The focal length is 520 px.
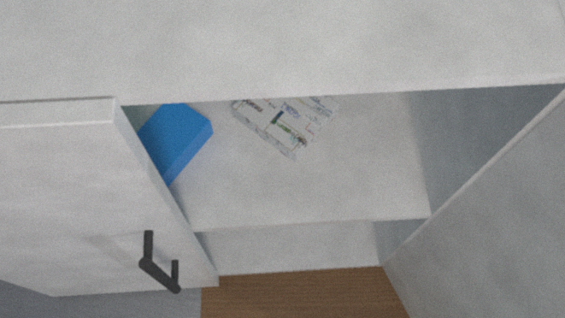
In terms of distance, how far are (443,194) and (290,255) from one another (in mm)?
345

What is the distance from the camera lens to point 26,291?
76.6 cm

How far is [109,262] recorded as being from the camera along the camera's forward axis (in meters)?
0.56

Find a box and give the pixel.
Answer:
[287,120]

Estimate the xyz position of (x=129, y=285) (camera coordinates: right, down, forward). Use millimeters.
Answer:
(-210, 173, 710)

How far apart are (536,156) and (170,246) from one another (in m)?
0.34

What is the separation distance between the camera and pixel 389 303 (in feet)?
2.53

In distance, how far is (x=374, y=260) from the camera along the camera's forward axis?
2.567ft

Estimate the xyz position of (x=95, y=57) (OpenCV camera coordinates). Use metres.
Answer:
(-0.098, -0.053, 0.267)

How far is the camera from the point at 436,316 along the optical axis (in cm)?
65.2

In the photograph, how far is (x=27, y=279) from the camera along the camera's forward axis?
0.63 meters

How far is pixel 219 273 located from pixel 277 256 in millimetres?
90

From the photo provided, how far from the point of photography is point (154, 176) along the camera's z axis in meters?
0.35

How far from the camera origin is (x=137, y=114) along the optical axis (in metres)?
0.56

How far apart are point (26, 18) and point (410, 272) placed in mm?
548
